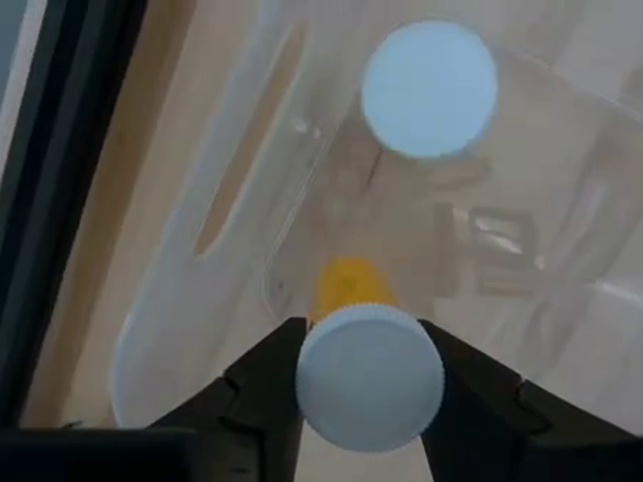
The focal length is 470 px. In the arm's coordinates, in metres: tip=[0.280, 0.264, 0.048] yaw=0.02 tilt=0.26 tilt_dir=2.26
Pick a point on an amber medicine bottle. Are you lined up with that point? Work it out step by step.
Amber medicine bottle: at (348, 283)
Where the gripper would land: (365, 345)
Gap right in the picture ≈ -0.006 m
Gap up in the picture ≈ 0.011 m
Picture right, in the arm's axes = (cos(yaw), sin(yaw)) = (cos(0.02), sin(0.02)) = (1.000, 0.020)
Picture up, in the arm's axes = (-sin(yaw), cos(yaw)) = (-0.020, 1.000)
Move = gap right · picture right + gap up · picture up = -0.006 · (1.000, 0.020) + 0.011 · (-0.020, 1.000) = (-0.006, 0.011) m
Goal = tip + move = (0.280, 0.264) + (-0.006, 0.011) = (0.274, 0.275) m
Length of the move = √((-0.006)² + 0.011²) = 0.013 m
Lined up (within 0.02 m)? 0.013 < 0.02, so yes
